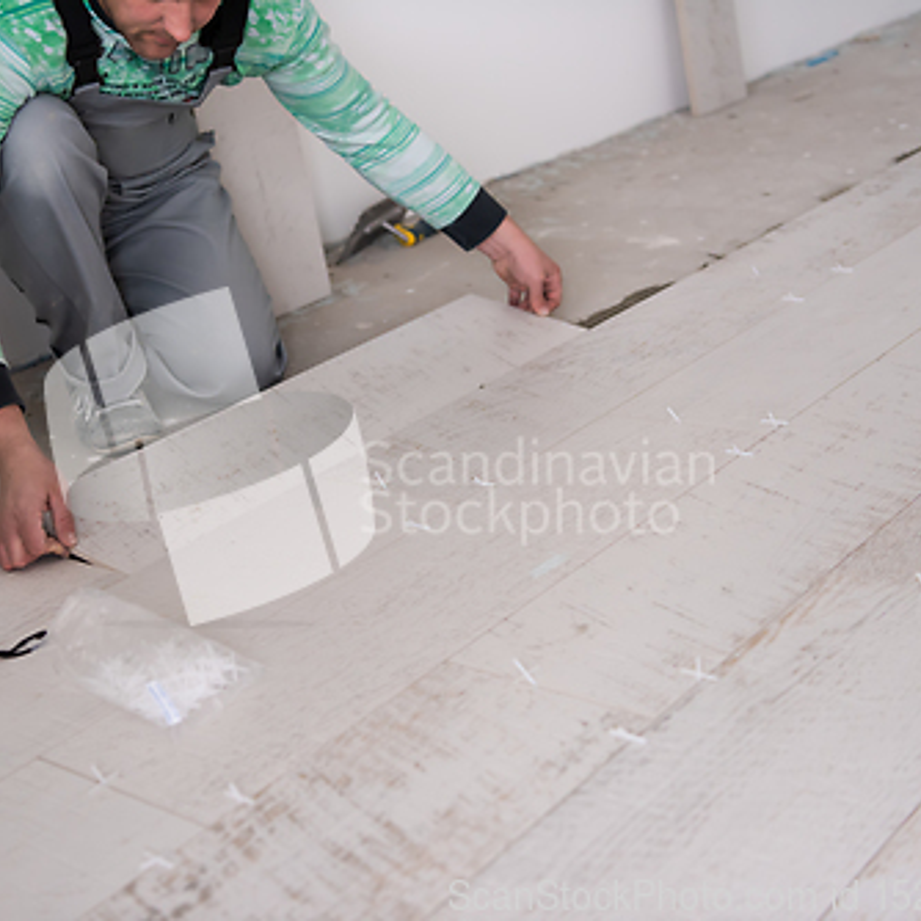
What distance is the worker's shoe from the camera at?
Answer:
Somewhere near 7.3 ft.
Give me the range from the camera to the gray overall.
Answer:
7.8 ft or so.
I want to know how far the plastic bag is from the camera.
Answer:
Around 5.5 ft.
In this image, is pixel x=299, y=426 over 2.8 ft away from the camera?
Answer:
Yes
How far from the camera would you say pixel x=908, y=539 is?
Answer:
It's 5.5 ft away.
